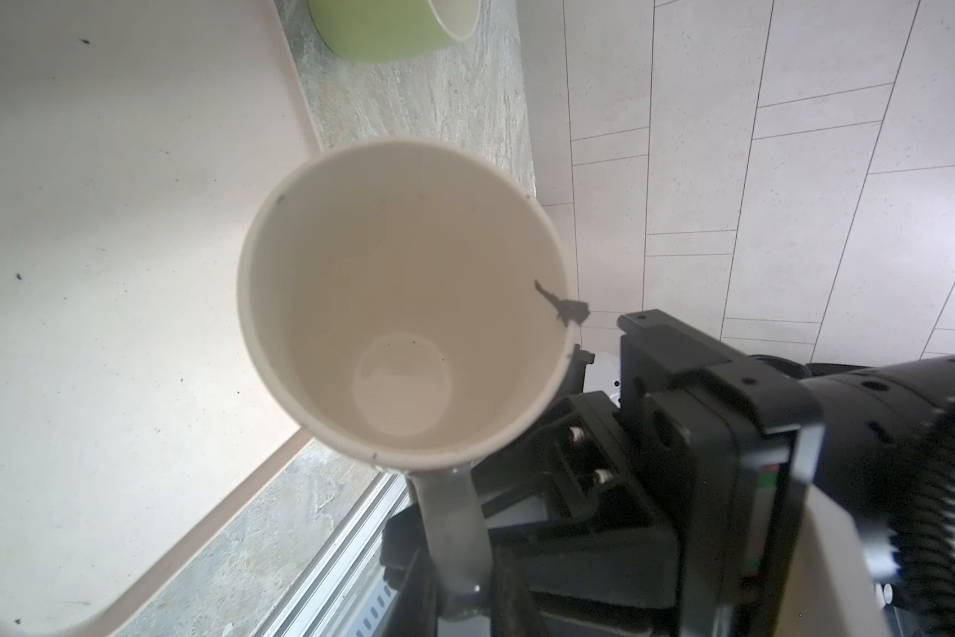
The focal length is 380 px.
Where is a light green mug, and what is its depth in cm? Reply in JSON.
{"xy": [376, 23], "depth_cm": 25.0}
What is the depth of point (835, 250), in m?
0.564
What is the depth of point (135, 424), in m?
0.207
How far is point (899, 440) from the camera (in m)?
0.097
